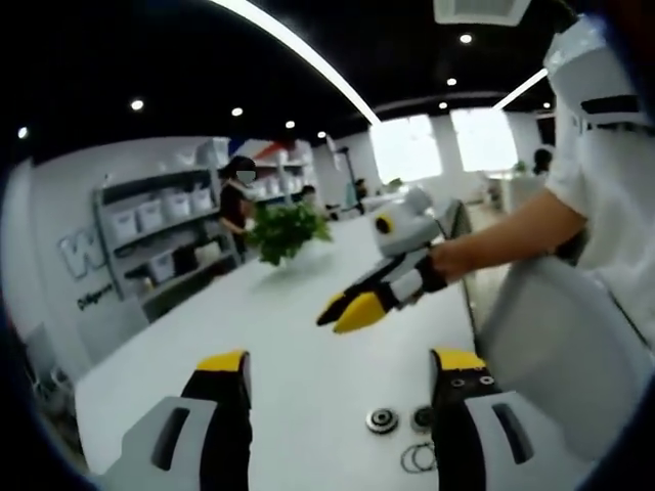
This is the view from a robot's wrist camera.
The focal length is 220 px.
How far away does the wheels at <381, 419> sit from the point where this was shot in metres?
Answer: 0.22 m
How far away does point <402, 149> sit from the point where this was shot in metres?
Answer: 4.51 m
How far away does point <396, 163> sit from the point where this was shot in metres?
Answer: 4.65 m
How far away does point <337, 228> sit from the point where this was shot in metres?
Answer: 1.68 m
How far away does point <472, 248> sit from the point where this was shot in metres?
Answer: 0.26 m
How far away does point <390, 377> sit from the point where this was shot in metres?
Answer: 0.31 m
